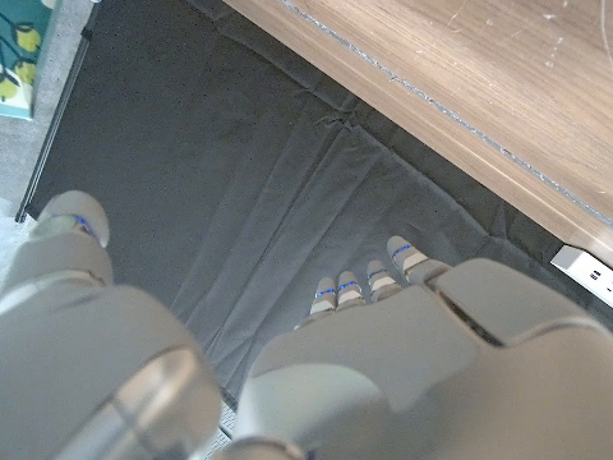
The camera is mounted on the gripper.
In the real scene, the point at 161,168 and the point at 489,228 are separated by 84.6 cm, point to point.
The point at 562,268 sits 50.4 cm from the camera.
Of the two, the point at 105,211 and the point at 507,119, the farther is the point at 105,211.
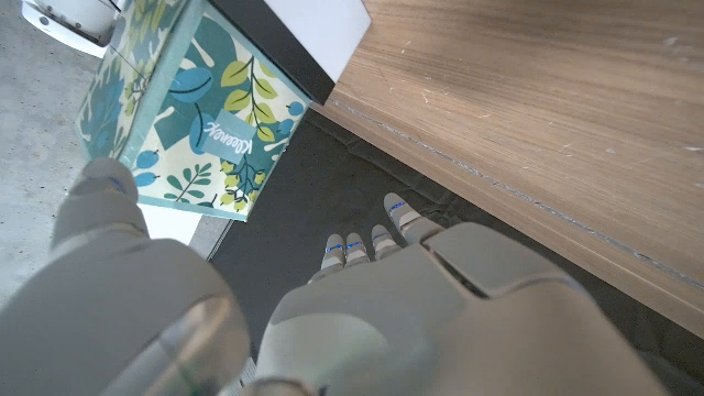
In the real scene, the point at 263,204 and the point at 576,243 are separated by 98.4 cm, point to point.
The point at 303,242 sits 89.2 cm from the camera.
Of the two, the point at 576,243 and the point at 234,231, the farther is the point at 234,231.
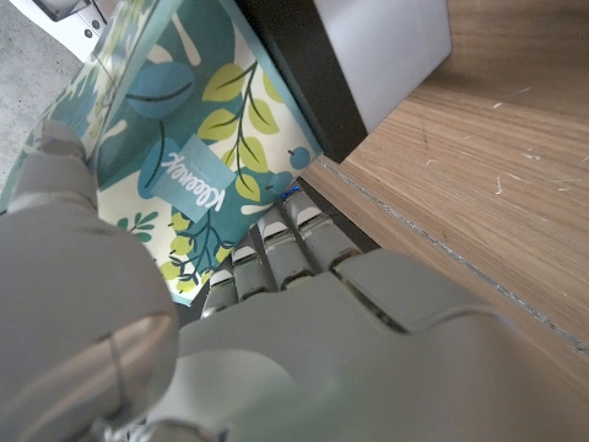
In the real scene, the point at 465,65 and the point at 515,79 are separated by 2.5 cm, point to point.
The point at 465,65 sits 16.9 cm from the camera.
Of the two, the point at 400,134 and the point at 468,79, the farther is the point at 400,134.
